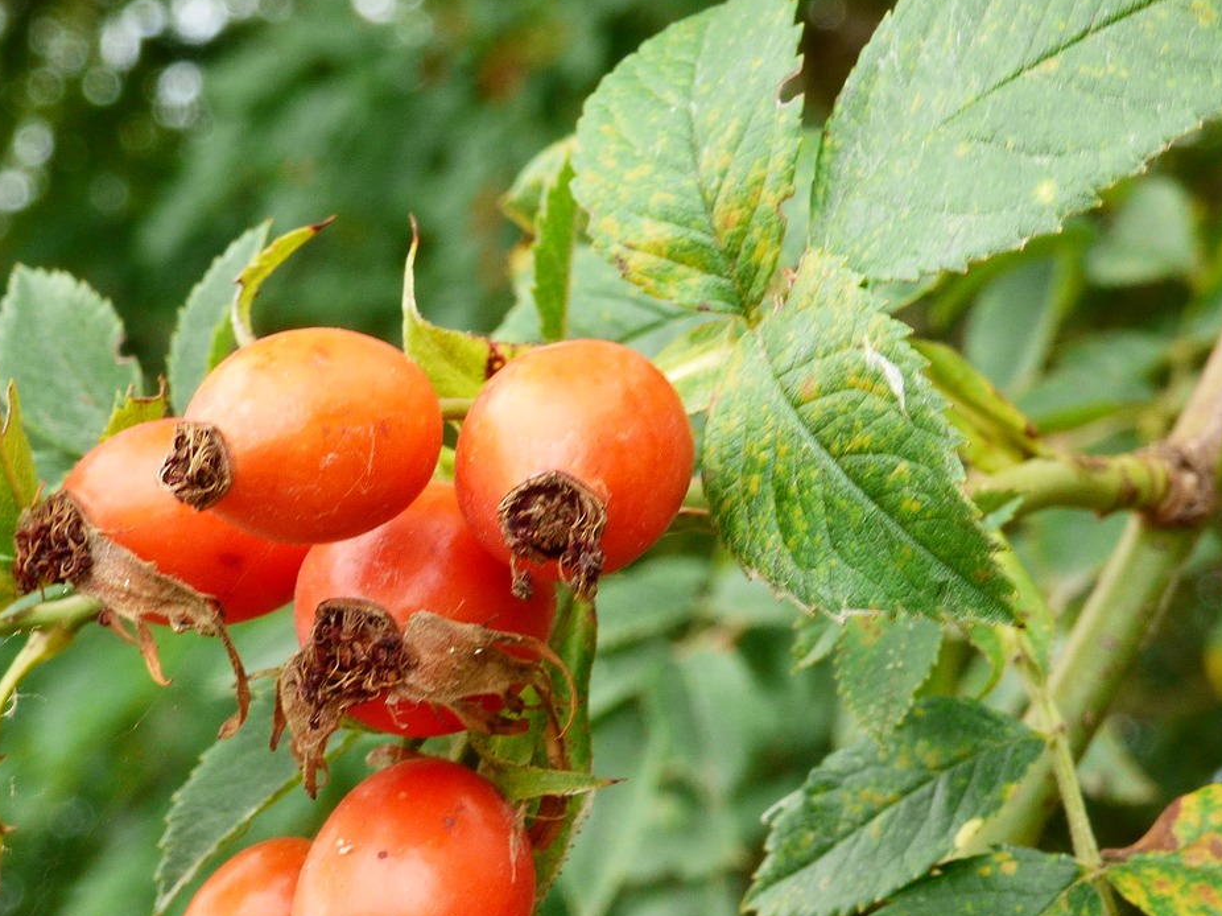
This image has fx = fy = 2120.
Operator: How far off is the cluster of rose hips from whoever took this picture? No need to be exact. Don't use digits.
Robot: Fourteen centimetres
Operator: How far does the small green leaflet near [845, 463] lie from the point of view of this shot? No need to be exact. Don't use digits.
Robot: Fourteen centimetres
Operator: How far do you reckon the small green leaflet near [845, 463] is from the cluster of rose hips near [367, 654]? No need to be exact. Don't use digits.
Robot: Three centimetres
